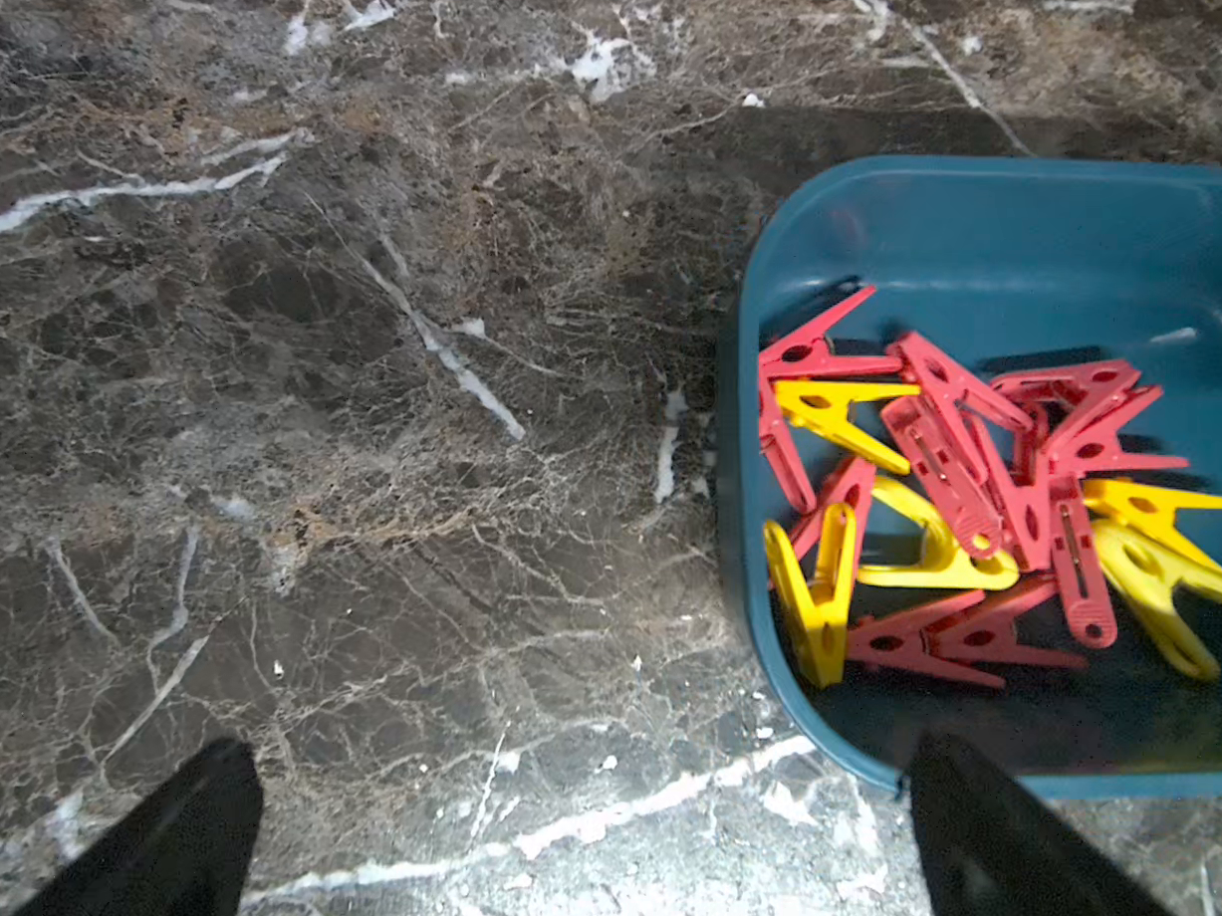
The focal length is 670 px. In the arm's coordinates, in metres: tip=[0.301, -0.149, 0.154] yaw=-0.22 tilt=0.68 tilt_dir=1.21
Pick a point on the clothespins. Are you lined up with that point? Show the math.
Clothespins: pixel (979, 496)
Going straight down, the gripper lands at: (530, 627)
Gap right in the image: about 0.157 m
Gap up in the image: about 0.041 m
Image right, in the arm's axes = (cos(yaw), sin(yaw)) = (cos(-0.22), sin(-0.22)) = (0.976, -0.218)
Image up, in the arm's axes = (-sin(yaw), cos(yaw)) = (0.218, 0.976)
Move = gap right * image right + gap up * image up = 0.157 * (0.976, -0.218) + 0.041 * (0.218, 0.976) = (0.162, 0.006) m
New position = tip + move = (0.301, -0.149) + (0.162, 0.006) = (0.463, -0.143) m
Length of the move = sqrt(0.162^2 + 0.006^2) = 0.162 m
Lined up (within 0.02 m)? 0.162 >= 0.02, so no
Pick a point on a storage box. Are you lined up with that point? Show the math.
Storage box: pixel (1136, 260)
Going straight down, the gripper lands at: (530, 627)
Gap right in the image: about 0.227 m
Gap up in the image: about 0.125 m
Image right, in the arm's axes = (cos(yaw), sin(yaw)) = (cos(-0.22), sin(-0.22)) = (0.976, -0.218)
Image up, in the arm's axes = (-sin(yaw), cos(yaw)) = (0.218, 0.976)
Move = gap right * image right + gap up * image up = 0.227 * (0.976, -0.218) + 0.125 * (0.218, 0.976) = (0.249, 0.073) m
New position = tip + move = (0.301, -0.149) + (0.249, 0.073) = (0.550, -0.076) m
Length of the move = sqrt(0.249^2 + 0.073^2) = 0.259 m
Lined up (within 0.02 m)? 0.259 >= 0.02, so no
